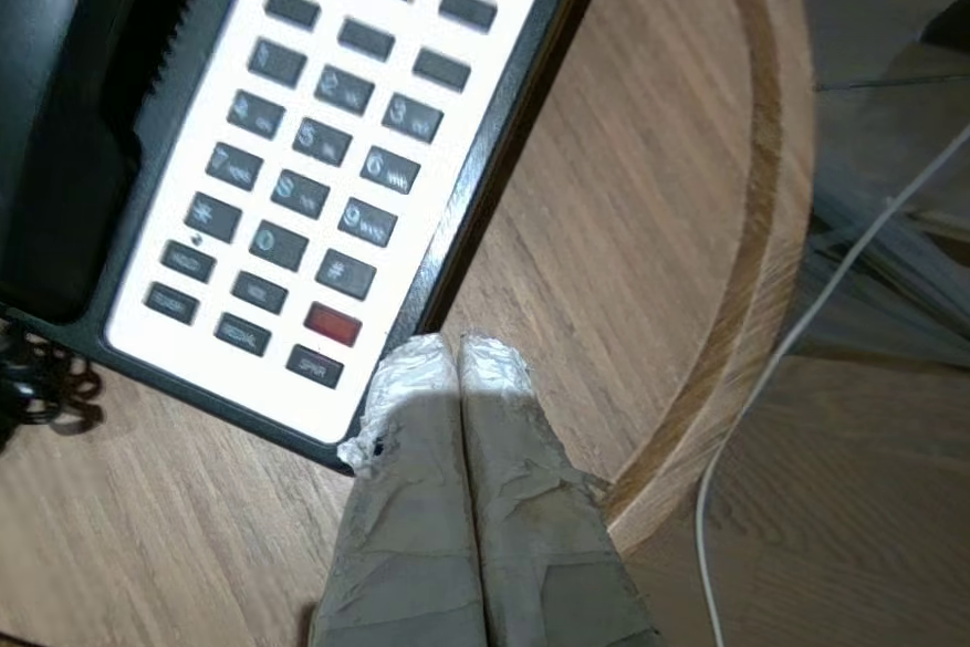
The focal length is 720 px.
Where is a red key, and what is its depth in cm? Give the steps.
Position in the image: (327, 322)
Edges: (307, 313), (356, 334)
Apparent size = √((356 − 307)² + (334 − 313)²) = 53 px
Real size ≈ 1.5 cm
Distance from the camera = focal length × real size ÷ apparent size = 720 × 1.5 ÷ 53 = 20.4 cm
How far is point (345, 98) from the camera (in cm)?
19.3
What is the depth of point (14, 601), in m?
0.228
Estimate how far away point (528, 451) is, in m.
0.099
